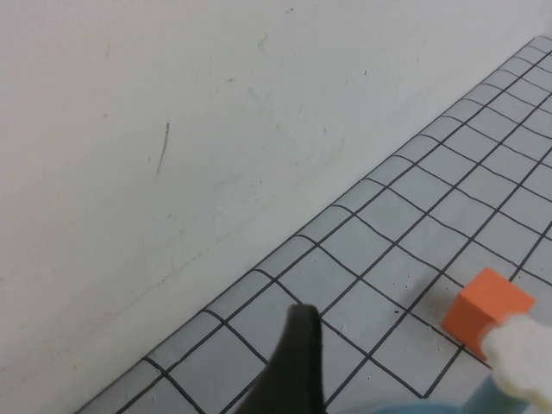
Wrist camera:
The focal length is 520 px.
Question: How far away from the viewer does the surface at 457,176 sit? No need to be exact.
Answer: 558 mm, roughly.

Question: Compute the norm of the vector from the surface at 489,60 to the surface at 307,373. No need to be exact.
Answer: Looks like 663 mm.

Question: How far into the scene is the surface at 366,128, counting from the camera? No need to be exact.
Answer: I'd estimate 475 mm.

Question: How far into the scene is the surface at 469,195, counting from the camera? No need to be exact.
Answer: 534 mm from the camera.

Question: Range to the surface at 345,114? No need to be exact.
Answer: Estimated at 427 mm.

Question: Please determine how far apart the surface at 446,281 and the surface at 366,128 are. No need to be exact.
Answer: Close to 151 mm.

